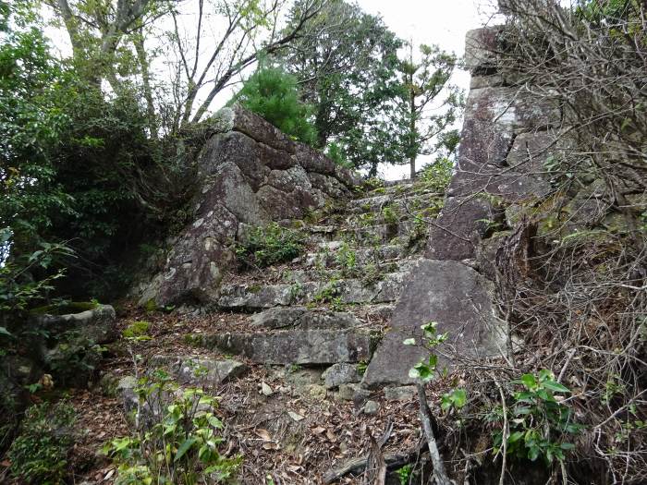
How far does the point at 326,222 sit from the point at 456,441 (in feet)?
11.4

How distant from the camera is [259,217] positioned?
4680 mm

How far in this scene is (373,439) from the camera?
1.81 m

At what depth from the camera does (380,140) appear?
1103cm

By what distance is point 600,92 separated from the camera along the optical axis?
2018 mm

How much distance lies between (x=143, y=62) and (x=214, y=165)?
5.32ft

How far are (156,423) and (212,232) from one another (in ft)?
7.58

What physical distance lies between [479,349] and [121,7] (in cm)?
797

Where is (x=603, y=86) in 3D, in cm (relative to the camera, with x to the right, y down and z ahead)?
(119, -67, 187)

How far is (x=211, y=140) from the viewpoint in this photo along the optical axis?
15.5ft

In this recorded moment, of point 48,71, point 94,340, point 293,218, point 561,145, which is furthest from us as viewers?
point 293,218

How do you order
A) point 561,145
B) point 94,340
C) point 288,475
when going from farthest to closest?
1. point 94,340
2. point 561,145
3. point 288,475

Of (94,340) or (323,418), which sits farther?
(94,340)

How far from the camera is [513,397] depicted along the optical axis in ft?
5.61

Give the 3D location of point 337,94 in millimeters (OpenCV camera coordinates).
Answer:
(361, -3728, 11031)

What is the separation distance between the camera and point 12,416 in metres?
2.50

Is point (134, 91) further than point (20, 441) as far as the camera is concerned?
Yes

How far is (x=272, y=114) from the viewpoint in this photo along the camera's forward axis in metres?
5.57

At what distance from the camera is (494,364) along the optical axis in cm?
186

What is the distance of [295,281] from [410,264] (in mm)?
998

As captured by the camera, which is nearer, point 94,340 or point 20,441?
point 20,441

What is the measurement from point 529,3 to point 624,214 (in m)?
1.22

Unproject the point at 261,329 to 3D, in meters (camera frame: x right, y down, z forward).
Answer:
(-0.45, 0.63, 3.16)
